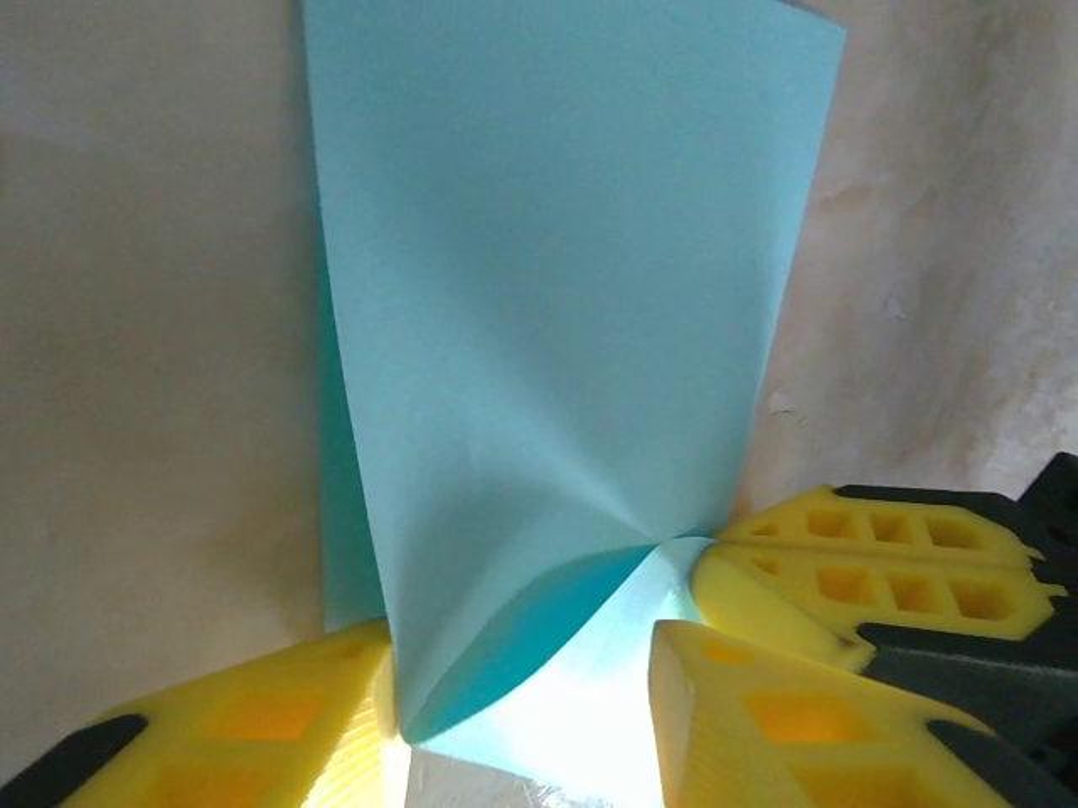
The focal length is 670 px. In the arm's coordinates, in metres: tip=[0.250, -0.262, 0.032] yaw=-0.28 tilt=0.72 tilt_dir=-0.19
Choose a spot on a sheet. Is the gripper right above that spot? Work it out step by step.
Sheet: at (556, 303)
Where the gripper would land: (464, 593)
Offset right in the picture ~ 0.020 m
Offset up in the picture ~ 0.043 m
Picture right, in the arm's axes = (cos(yaw), sin(yaw)) = (cos(-0.28), sin(-0.28)) = (0.961, -0.276)
Picture up, in the arm's axes = (-sin(yaw), cos(yaw)) = (0.276, 0.961)
Move = offset right * picture right + offset up * picture up = 0.020 * (0.961, -0.276) + 0.043 * (0.276, 0.961) = (0.031, 0.036) m
Target = tip + move = (0.250, -0.262) + (0.031, 0.036) = (0.281, -0.226) m
Distance to move = sqrt(0.031**2 + 0.036**2) = 0.048 m
Lined up (within 0.02 m)? 0.048 >= 0.02, so no
